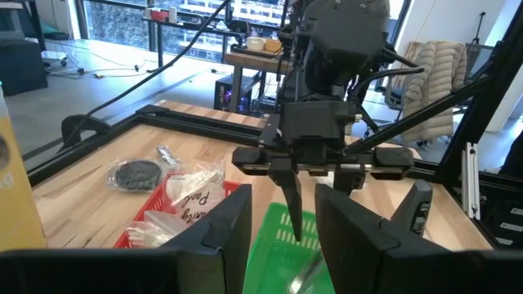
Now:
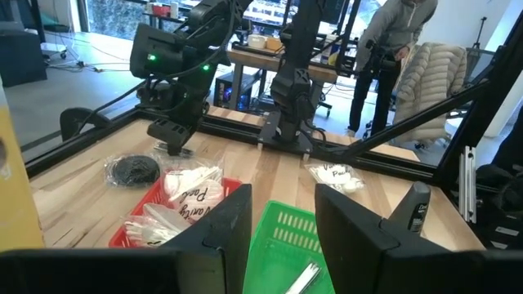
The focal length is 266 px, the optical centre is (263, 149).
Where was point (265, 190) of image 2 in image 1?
[266, 192]
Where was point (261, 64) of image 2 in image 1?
[260, 66]
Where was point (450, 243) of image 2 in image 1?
[454, 241]
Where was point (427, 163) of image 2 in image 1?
[429, 161]
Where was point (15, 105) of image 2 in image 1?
[17, 114]
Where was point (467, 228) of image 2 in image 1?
[471, 225]
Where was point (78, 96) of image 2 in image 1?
[78, 103]
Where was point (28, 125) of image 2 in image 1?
[30, 133]
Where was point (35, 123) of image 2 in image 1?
[37, 131]
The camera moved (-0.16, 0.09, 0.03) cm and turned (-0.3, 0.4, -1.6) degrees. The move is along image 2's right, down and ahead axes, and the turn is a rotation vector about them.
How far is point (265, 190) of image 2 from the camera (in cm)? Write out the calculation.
Match in image 1: (266, 192)
Lens distortion: small
Corrected for the turn = (266, 192) rotated by (0.3, -0.4, 1.6) degrees = (263, 191)
Shift in x = 263 - 265 = -2 px, too small to triangulate
Depth by eye: about 47.3 cm
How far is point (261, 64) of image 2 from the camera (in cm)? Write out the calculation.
Match in image 1: (260, 66)
Lens distortion: small
Corrected for the turn = (260, 66) rotated by (0.3, -0.4, 1.6) degrees = (260, 64)
Shift in x = 260 - 261 = -1 px, too small to triangulate
Depth by eye: about 182.6 cm
